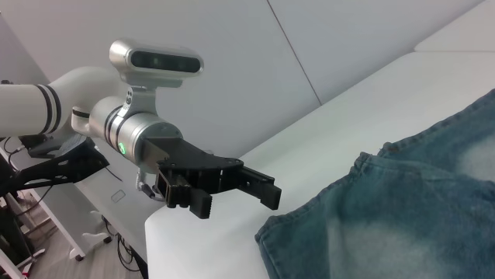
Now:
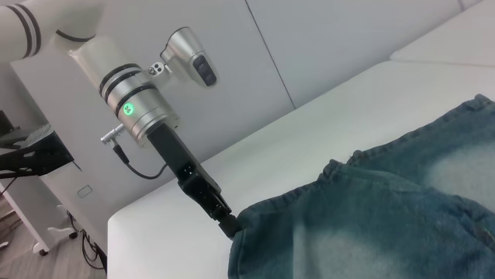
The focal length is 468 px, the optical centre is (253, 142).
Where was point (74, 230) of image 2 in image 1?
[109, 234]
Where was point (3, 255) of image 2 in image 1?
[41, 262]
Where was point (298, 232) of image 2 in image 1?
[332, 225]
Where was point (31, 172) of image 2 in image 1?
[66, 179]
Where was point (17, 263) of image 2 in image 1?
[55, 269]
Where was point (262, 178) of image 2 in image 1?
[293, 174]
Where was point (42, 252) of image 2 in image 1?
[78, 257]
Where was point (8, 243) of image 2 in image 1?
[44, 250]
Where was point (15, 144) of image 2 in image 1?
[49, 154]
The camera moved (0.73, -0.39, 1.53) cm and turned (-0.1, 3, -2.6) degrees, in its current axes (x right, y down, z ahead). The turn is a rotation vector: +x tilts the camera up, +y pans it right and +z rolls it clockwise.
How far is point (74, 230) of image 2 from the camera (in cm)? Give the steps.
Match in image 1: (109, 234)
Lens distortion: small
Corrected for the turn = (109, 234) rotated by (0.1, -3, 2.6) degrees = (78, 227)
Disparity in x = 78 − 74 = 4 px, too small to triangulate
Estimated depth ≈ 312.6 cm
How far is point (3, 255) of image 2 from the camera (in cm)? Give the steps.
Match in image 1: (41, 262)
Lens distortion: small
Corrected for the turn = (41, 262) rotated by (0.1, -3, 2.6) degrees = (5, 254)
Disparity in x = 5 − 3 = 2 px, too small to triangulate
Estimated depth ≈ 345.4 cm
